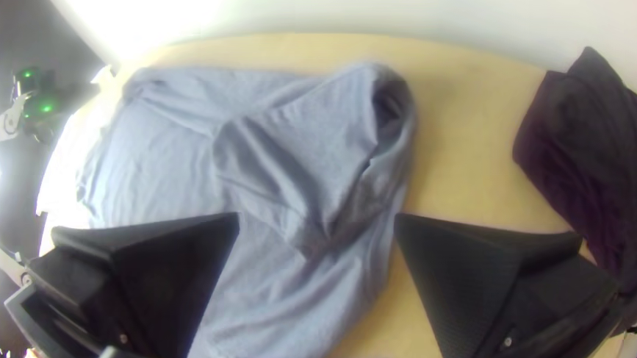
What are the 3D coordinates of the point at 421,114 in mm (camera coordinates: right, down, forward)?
(109, -67, 245)

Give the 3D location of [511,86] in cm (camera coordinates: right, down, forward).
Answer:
(23.8, -10.6, 22.6)

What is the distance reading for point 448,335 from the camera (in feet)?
0.216

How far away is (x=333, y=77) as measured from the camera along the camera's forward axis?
248 millimetres

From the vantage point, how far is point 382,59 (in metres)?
0.288

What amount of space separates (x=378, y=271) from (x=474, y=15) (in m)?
0.419

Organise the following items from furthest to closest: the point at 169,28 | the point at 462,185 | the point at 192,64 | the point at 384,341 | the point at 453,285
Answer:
the point at 169,28, the point at 192,64, the point at 462,185, the point at 384,341, the point at 453,285

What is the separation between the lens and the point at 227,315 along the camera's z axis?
0.697 feet

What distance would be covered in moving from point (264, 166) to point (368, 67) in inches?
5.61

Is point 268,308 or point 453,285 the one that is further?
point 268,308

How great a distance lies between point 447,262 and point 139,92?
591mm

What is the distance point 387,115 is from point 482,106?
0.118 m

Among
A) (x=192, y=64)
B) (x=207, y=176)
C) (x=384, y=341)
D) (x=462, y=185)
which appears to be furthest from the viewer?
(x=192, y=64)

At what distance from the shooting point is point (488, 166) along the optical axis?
205 mm

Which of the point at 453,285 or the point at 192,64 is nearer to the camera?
the point at 453,285

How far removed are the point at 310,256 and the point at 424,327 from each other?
0.386ft

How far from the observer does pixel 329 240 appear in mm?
206

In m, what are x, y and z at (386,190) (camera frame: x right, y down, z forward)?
(0.058, 0.010, 0.209)

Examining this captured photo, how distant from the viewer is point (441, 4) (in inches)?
12.10

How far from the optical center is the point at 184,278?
0.068 metres

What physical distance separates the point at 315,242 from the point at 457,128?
180 millimetres

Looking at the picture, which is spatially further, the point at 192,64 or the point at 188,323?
the point at 192,64

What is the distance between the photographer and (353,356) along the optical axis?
17.6 cm
